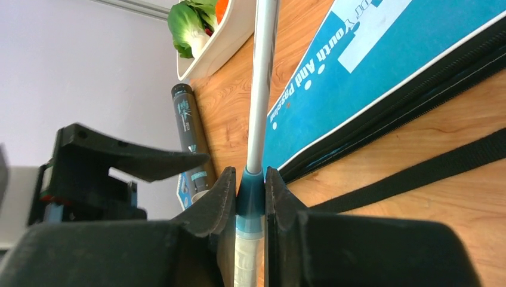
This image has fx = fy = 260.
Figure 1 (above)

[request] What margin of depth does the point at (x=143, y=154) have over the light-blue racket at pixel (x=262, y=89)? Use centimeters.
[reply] 13
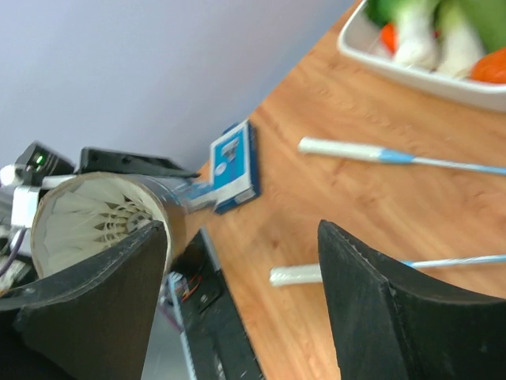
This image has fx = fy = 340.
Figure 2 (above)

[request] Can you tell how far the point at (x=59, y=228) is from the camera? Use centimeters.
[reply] 16
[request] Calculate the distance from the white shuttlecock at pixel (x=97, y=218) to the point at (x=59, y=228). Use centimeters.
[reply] 2
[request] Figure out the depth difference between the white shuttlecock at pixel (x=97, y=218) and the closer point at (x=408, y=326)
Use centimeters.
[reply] 10
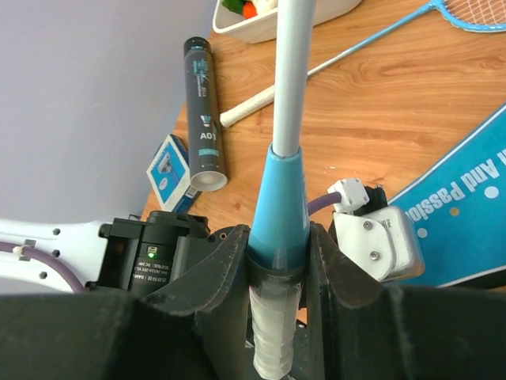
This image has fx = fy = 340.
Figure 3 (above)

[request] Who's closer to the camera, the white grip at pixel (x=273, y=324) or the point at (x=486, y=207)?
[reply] white grip at pixel (x=273, y=324)
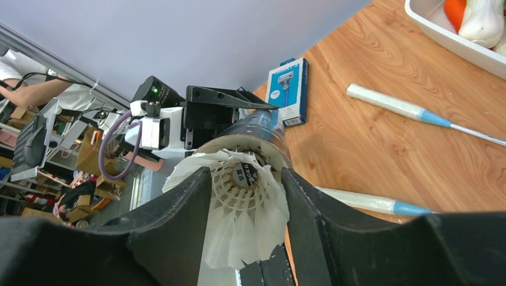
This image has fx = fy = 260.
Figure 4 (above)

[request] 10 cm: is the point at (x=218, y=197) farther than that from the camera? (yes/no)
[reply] Yes
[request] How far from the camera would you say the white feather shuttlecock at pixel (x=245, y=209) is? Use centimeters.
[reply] 15
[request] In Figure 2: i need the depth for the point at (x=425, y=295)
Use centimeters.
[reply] 7
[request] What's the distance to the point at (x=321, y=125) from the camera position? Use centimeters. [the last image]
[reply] 59
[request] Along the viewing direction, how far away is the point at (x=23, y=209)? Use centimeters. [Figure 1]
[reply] 18
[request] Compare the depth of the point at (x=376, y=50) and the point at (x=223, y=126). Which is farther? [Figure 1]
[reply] point at (x=223, y=126)
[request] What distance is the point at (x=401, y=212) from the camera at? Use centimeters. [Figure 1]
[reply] 23
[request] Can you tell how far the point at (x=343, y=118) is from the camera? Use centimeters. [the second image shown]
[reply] 62
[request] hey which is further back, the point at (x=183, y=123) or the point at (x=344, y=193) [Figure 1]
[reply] point at (x=183, y=123)
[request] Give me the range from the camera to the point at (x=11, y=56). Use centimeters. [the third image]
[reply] 70
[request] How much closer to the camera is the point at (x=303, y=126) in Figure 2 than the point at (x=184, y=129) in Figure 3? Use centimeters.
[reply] 16
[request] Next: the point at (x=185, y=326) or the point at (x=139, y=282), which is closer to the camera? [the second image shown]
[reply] point at (x=139, y=282)
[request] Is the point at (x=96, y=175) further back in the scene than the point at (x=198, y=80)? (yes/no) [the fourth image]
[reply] Yes
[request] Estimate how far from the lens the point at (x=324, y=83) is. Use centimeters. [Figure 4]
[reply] 64
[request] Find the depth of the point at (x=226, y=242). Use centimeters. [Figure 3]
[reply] 11
